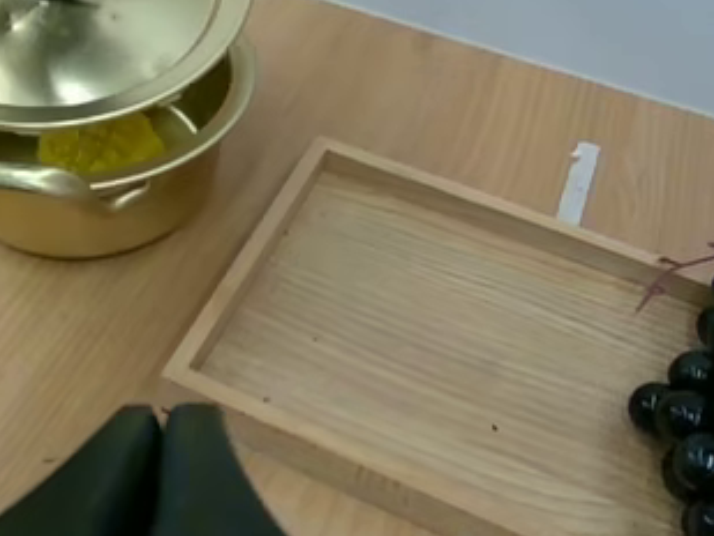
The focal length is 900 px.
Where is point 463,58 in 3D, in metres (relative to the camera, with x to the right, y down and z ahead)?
(0.064, -0.128, 0.546)

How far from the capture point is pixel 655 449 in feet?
1.234

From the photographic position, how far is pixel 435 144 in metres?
0.493

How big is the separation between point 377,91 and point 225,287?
18.8cm

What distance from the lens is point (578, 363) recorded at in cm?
39.9

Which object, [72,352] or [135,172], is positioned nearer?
[135,172]

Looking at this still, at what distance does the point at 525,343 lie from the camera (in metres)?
0.402

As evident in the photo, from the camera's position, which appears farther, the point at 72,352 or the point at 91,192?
the point at 72,352

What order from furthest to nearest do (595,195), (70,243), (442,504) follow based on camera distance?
(595,195) > (70,243) > (442,504)

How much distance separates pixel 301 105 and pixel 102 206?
0.173m

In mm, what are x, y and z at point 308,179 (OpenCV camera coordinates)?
(-24, -43, 432)

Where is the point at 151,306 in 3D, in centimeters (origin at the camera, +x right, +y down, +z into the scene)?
(-9.3, 1.7, 39.9)

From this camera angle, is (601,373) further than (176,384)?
Yes

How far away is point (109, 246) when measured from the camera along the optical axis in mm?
400

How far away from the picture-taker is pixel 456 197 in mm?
435

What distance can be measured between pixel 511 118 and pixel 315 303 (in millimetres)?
186

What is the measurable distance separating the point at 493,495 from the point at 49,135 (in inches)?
9.02

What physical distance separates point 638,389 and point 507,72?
237 millimetres

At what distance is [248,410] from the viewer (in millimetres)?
345

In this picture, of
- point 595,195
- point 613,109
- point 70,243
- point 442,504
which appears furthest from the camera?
point 613,109

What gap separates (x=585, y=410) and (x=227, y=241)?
177mm

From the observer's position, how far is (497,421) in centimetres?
37.5

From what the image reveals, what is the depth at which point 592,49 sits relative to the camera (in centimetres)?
53.2
